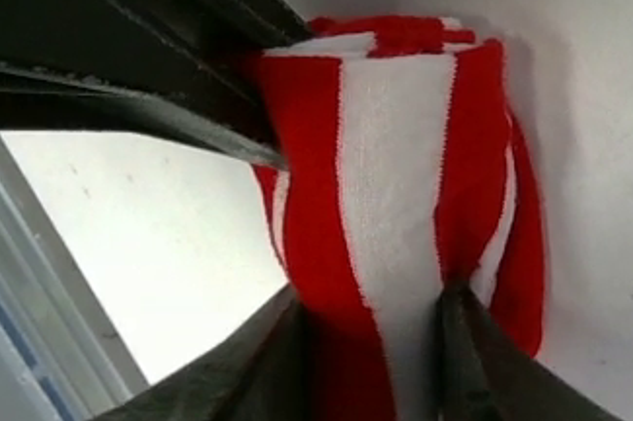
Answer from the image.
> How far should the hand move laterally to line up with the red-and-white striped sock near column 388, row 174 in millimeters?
right 3
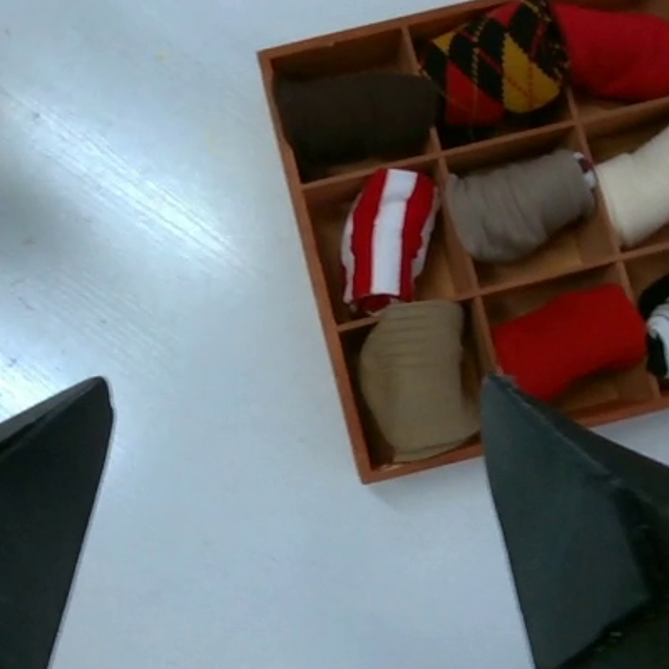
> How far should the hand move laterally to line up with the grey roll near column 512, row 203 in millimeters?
right 116
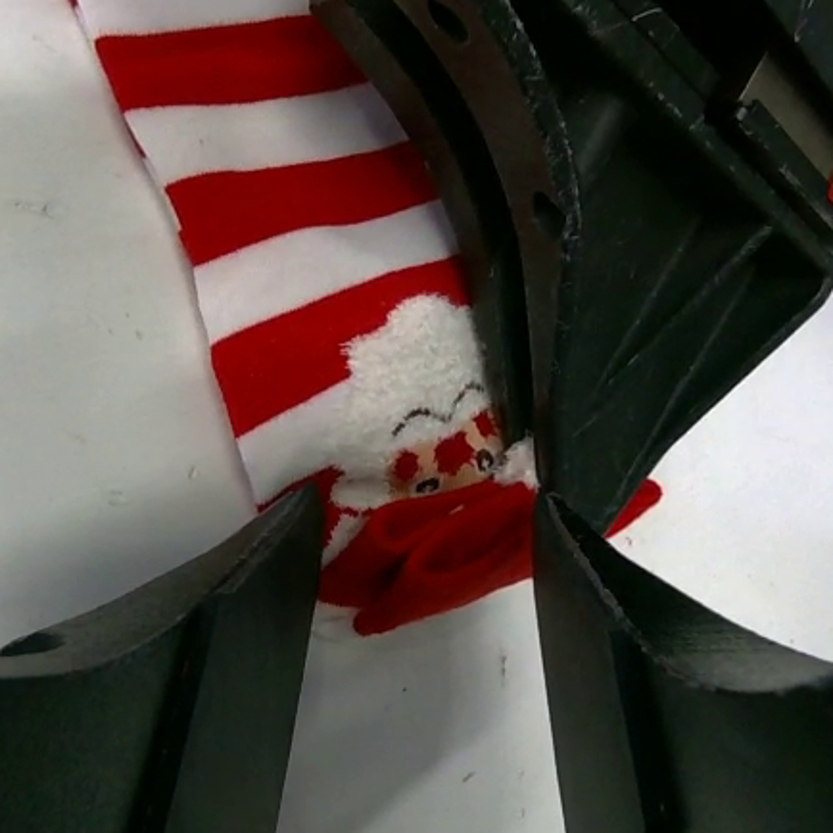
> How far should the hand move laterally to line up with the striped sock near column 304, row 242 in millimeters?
left 25
